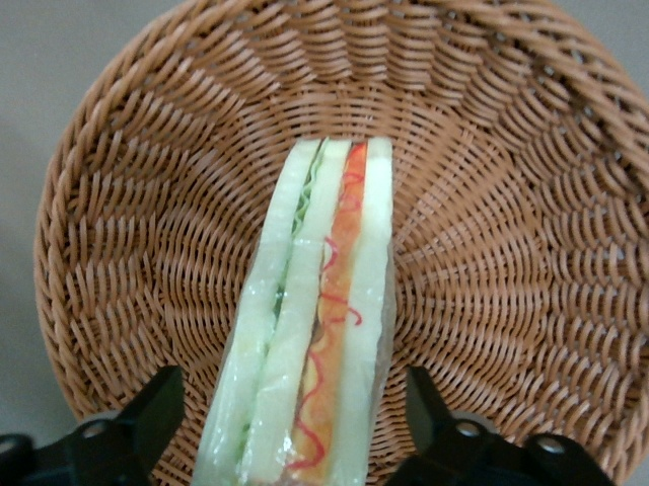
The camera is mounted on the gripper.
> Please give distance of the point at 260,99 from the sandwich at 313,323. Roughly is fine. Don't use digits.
twelve centimetres
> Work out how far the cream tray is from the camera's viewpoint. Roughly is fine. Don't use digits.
cream tray not found
